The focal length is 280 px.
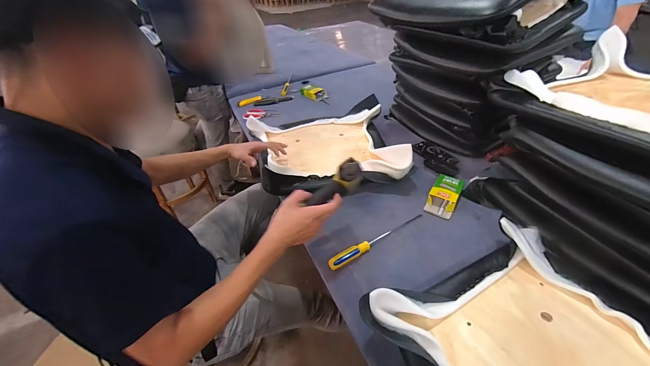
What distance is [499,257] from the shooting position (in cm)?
62.7

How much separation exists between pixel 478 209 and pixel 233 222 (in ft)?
2.560

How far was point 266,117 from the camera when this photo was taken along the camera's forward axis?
1402 millimetres

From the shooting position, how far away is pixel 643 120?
1.702ft

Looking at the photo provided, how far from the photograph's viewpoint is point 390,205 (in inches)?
32.95

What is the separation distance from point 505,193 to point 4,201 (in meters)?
1.032

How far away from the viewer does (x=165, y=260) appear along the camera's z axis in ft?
1.886

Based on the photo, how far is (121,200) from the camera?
0.478m

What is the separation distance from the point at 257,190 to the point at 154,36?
0.834 m

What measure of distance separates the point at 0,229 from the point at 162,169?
1.690 feet

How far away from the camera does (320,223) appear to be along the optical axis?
58.7 cm

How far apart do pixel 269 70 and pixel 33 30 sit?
1.371 meters

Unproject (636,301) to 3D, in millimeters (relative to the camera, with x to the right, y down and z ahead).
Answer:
(634, 242, 564)

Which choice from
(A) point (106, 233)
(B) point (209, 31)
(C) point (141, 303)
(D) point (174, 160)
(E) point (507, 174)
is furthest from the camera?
(B) point (209, 31)

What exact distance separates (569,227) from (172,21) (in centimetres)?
170.1

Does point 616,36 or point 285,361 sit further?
point 285,361

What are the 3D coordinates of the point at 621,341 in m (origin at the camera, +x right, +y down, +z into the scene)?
(0.514, 0.275, 0.480)

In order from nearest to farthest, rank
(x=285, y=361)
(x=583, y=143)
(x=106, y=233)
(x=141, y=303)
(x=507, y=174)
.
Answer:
1. (x=106, y=233)
2. (x=141, y=303)
3. (x=583, y=143)
4. (x=507, y=174)
5. (x=285, y=361)

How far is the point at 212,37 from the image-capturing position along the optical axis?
1504mm

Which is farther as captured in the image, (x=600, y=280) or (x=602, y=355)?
(x=600, y=280)

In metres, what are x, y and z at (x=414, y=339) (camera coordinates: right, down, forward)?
(0.156, 0.274, 0.485)

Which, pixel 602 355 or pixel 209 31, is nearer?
pixel 602 355

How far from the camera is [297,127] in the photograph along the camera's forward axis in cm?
115.0
